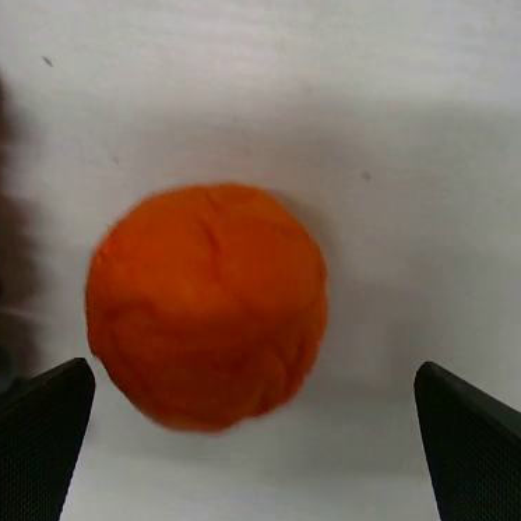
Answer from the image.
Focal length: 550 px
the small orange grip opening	5.8 centimeters
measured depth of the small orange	11.8 centimeters
